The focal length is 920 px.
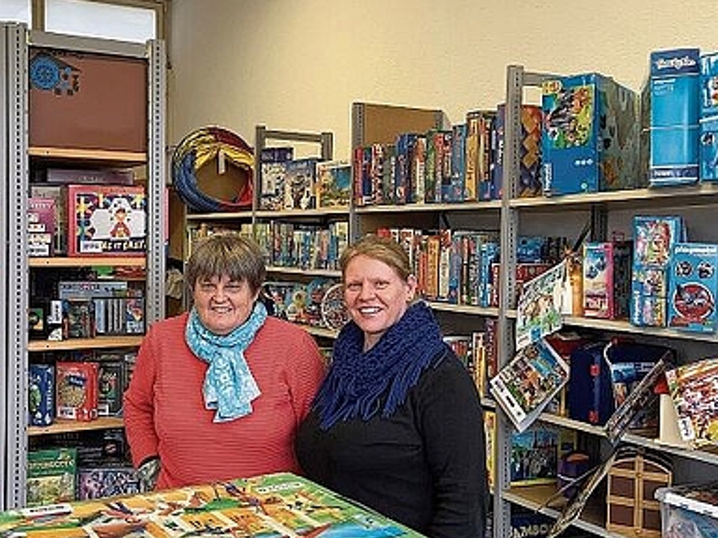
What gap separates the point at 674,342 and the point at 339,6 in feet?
9.10

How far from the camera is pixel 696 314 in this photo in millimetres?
2609

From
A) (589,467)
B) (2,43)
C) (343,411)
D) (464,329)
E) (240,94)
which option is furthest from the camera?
(240,94)

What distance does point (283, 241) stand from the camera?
4.64 m

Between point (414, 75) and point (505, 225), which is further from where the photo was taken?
point (414, 75)

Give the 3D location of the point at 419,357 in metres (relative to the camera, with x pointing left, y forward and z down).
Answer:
(-0.13, 2.05, 0.20)

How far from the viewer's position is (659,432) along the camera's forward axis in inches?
111

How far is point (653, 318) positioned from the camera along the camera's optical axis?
271cm

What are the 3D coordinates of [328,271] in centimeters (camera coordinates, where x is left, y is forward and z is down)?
(14, 425, 1)

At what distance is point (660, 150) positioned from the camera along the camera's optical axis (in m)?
2.66

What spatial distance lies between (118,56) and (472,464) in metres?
1.78

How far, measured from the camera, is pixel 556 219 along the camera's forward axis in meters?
3.62

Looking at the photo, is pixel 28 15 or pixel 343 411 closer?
pixel 343 411

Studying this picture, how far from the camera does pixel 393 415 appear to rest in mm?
2047

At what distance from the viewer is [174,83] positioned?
22.8 ft

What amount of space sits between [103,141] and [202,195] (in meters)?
2.16

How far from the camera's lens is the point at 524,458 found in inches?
132

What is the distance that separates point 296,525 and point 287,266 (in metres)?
3.48

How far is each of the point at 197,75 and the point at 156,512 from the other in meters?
5.79

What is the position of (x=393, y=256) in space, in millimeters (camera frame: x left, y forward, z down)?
(-77, 2146, -28)

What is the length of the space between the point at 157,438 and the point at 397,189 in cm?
176

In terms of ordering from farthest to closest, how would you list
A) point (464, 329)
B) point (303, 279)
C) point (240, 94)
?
point (240, 94) > point (303, 279) > point (464, 329)

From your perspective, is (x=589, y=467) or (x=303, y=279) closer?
(x=589, y=467)
